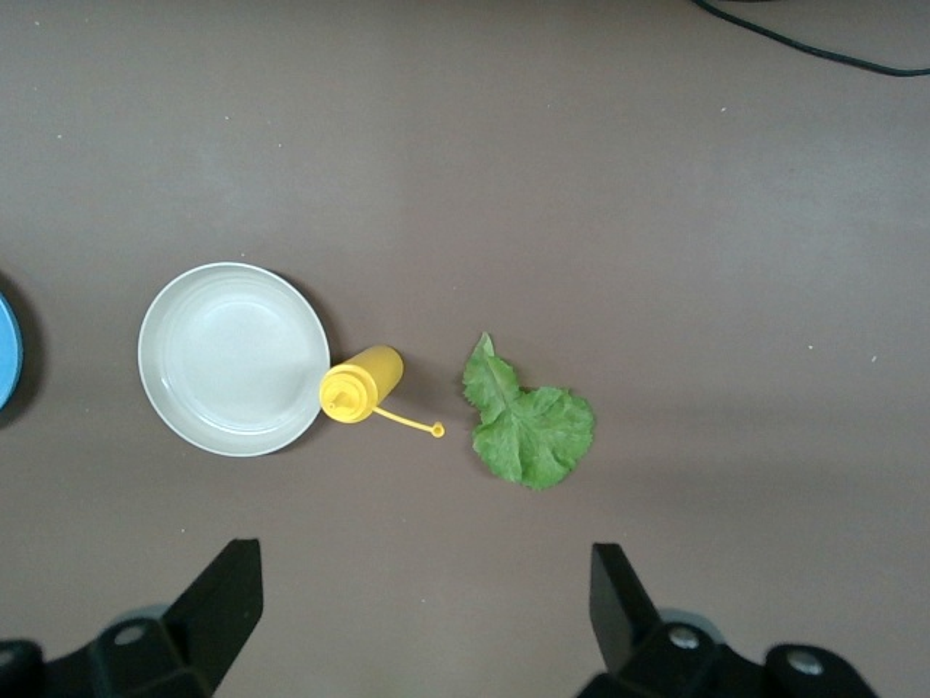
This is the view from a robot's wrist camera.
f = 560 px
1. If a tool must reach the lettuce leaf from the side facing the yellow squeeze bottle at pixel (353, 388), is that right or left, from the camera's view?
Left.
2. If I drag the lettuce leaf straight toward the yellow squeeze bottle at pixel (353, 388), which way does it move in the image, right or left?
Left.
